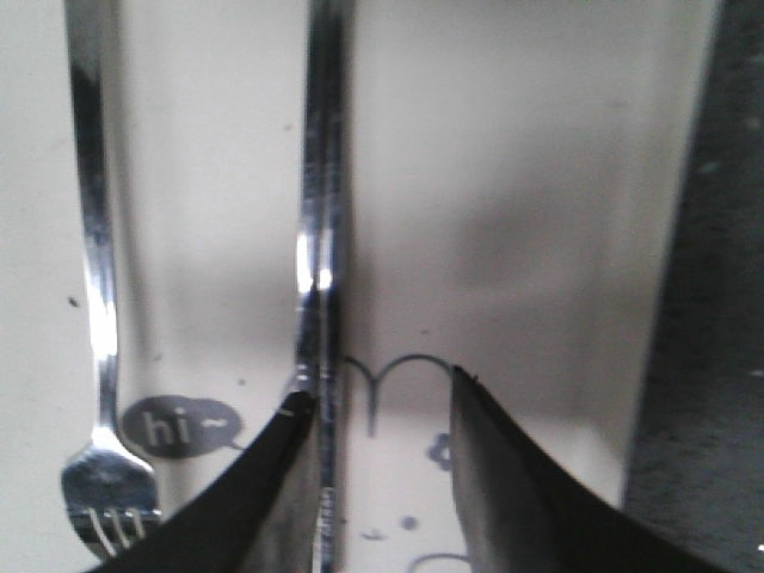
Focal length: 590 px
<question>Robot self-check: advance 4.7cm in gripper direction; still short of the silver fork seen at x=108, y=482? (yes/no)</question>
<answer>no</answer>
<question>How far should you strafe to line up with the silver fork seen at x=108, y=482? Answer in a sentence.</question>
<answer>With respect to the gripper tips, the lateral displacement of the silver fork seen at x=108, y=482 is 70mm left.</answer>
